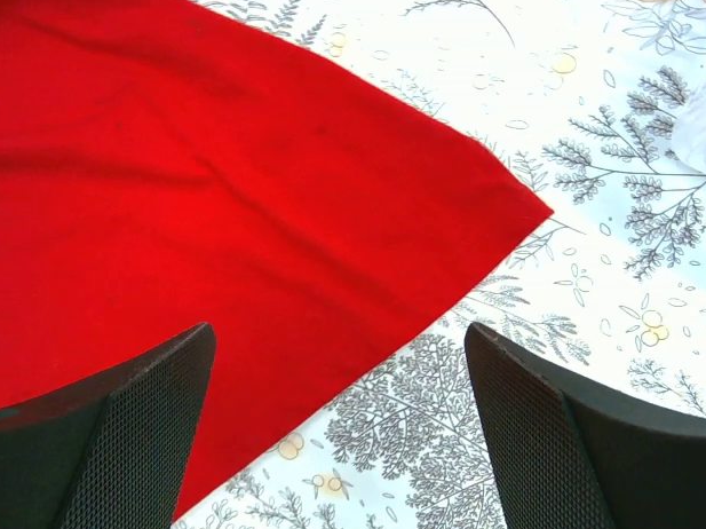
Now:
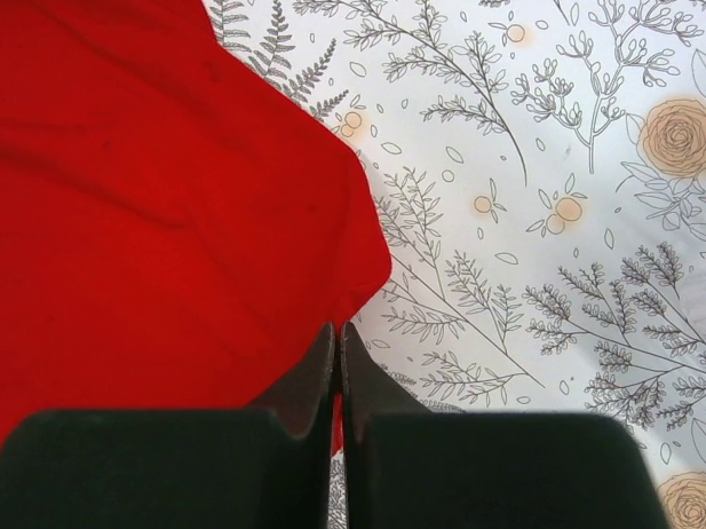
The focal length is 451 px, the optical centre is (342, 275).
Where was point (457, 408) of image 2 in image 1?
[509, 277]
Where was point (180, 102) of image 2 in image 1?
[174, 68]
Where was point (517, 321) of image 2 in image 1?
[543, 180]
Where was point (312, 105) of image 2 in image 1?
[297, 38]
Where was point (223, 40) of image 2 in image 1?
[199, 1]
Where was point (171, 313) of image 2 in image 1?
[218, 263]
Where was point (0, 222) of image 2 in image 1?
[40, 227]
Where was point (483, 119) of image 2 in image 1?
[459, 3]
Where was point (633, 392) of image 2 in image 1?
[672, 215]
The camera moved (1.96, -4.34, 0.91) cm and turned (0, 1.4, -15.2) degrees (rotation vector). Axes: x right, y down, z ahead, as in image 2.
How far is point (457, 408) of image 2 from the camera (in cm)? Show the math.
Same point in image 1: (509, 277)
Lens distortion: small
Corrected for the turn = (509, 277) rotated by (0, -1.4, 15.2) degrees = (490, 319)
Disparity in y = 319 - 408 = -89 px
Pixels from centre = 319 - 275 = 44 px
Depth = (focal length * move down - pixels from centre * move ahead) / disparity = (451 * (-4.34) - 44 * 0.91) / (-89) = (-1957.34 - 40.04) / (-89) = -1997.38 / (-89) = 22.4 cm
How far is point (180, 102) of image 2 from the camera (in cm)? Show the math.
Same point in image 1: (174, 68)
Lens distortion: small
Corrected for the turn = (174, 68) rotated by (0, -1.4, 15.2) degrees = (222, 28)
Disparity in y = 28 - 102 = -74 px
Pixels from centre = 28 - 275 = -247 px
Depth = (focal length * move down - pixels from centre * move ahead) / disparity = (451 * (-4.34) - (-247) * 0.91) / (-74) = (-1957.34 - (-224.77)) / (-74) = -1732.57 / (-74) = 23.4 cm
